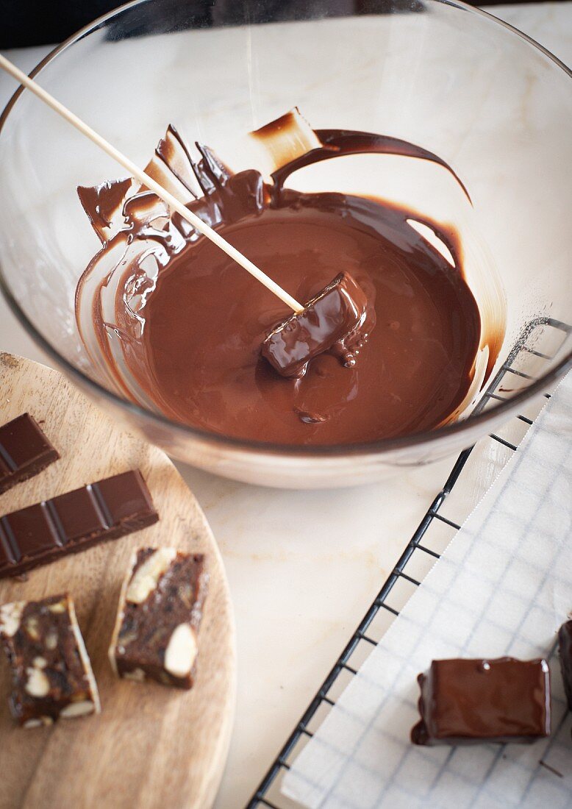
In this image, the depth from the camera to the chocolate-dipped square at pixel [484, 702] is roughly 0.357 metres.
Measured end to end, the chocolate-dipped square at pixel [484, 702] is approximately 0.040 metres.
